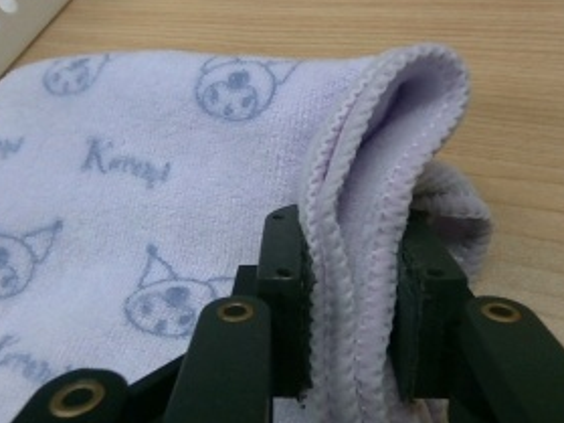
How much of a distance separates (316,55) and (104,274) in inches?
4.67

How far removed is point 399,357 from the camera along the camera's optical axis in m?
0.077

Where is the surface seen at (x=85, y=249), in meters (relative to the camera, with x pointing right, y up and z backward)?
(-0.043, -0.008, -0.098)

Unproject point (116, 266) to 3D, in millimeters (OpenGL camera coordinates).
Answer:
(-35, -12, -96)

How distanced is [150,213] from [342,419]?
0.057 meters

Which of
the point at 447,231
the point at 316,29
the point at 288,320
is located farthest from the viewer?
the point at 316,29

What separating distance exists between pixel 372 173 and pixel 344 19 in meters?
0.117

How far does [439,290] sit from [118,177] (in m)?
0.073

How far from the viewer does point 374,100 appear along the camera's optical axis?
0.083m

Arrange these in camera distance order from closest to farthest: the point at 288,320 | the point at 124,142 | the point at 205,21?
the point at 288,320 → the point at 124,142 → the point at 205,21

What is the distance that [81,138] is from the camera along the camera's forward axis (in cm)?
12.7

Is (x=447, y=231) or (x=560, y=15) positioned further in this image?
(x=560, y=15)

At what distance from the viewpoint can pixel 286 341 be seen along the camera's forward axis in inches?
2.92

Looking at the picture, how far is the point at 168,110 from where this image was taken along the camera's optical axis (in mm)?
103

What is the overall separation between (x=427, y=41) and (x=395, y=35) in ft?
0.043

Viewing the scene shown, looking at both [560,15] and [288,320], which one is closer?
[288,320]

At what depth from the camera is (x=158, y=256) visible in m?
0.094

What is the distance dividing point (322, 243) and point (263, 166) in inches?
0.89

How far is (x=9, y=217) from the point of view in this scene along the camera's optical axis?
4.71 inches

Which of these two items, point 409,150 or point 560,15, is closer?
point 409,150

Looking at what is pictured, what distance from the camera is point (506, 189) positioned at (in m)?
0.119

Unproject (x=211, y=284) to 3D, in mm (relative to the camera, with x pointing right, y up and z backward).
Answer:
(-14, -15, -91)

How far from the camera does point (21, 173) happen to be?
128 mm
